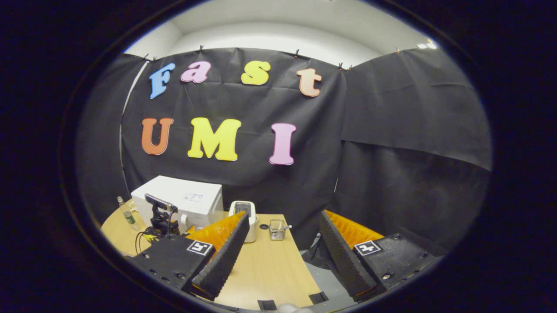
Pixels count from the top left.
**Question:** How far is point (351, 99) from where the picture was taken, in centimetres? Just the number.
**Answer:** 85.3

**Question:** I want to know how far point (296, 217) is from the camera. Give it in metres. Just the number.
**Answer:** 1.034

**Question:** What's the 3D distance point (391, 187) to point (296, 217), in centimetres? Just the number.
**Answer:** 76.3

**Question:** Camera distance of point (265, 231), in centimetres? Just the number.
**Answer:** 66.8

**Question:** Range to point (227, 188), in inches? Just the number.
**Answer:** 35.4

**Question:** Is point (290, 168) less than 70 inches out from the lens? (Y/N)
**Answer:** Y

